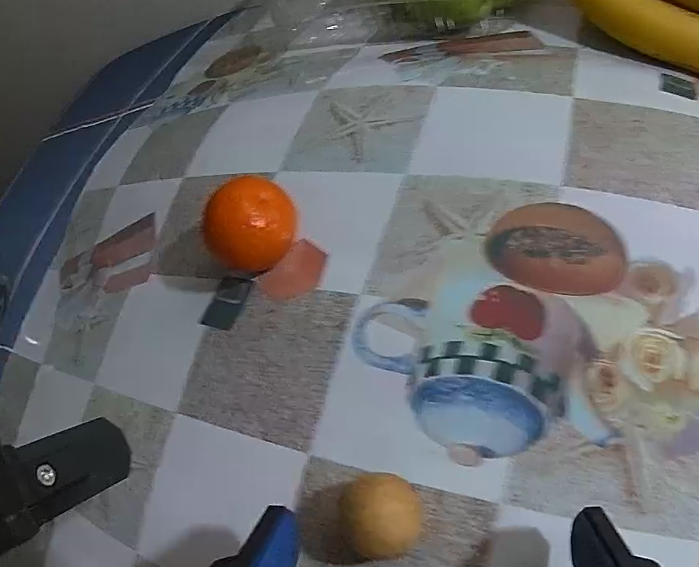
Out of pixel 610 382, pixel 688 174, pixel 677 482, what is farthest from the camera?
pixel 688 174

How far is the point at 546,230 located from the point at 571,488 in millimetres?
93

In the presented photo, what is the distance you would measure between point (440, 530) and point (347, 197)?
14.1 centimetres

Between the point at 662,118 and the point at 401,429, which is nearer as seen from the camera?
the point at 401,429

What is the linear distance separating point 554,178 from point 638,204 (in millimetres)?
35

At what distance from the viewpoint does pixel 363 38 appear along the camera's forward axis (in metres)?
0.288

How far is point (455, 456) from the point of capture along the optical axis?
0.133m

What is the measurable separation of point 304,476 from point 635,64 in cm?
25.5

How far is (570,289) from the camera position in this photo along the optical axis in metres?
0.148

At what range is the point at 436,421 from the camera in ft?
0.462

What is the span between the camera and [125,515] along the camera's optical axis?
0.541 feet

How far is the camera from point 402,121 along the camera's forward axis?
0.715 feet

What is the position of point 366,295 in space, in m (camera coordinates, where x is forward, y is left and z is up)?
(0.174, -0.006, -0.004)

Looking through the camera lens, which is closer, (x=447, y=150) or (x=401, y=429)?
(x=401, y=429)

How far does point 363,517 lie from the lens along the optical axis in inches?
4.43

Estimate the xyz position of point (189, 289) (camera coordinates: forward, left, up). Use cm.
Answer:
(21.2, 7.5, 0.0)

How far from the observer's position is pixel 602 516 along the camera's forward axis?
8.2 cm

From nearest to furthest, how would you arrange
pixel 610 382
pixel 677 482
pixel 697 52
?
pixel 677 482 < pixel 610 382 < pixel 697 52

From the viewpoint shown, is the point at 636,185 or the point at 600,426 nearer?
the point at 600,426

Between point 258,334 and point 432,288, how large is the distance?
71mm

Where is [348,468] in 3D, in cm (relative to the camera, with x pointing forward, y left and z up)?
(14.3, 0.1, -6.0)

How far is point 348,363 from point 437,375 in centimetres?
3.2

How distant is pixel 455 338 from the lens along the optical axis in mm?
153
